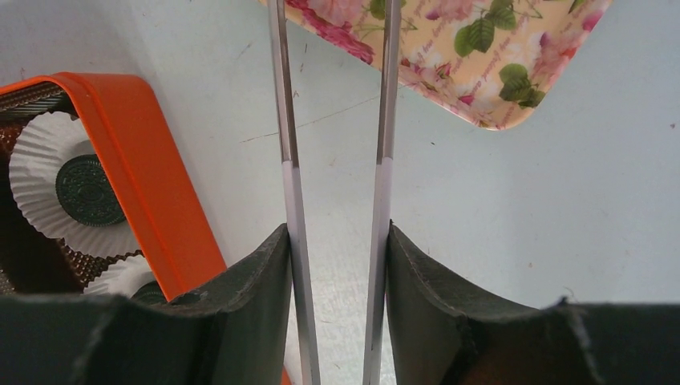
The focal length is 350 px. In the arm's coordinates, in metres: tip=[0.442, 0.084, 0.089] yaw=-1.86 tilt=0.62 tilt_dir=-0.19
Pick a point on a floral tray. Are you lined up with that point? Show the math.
Floral tray: at (487, 52)
Where the gripper would land if lowered vertically: (348, 186)
Offset right in the picture ≈ 0.079 m
Offset up in the picture ≈ 0.080 m
Picture right, in the arm's axes = (cos(yaw), sin(yaw)) = (cos(-1.86), sin(-1.86)) = (-0.285, -0.958)
Picture up, in the arm's axes = (-sin(yaw), cos(yaw)) = (0.958, -0.285)
Move = offset right · picture right + offset up · picture up = 0.079 · (-0.285, -0.958) + 0.080 · (0.958, -0.285) = (0.054, -0.098) m
Goal = tip + move = (0.442, 0.084) + (0.054, -0.098) = (0.496, -0.014) m
Distance to move = √(0.054² + (-0.098)²) = 0.112 m
Lined up (within 0.02 m)? 0.112 ≥ 0.02, so no
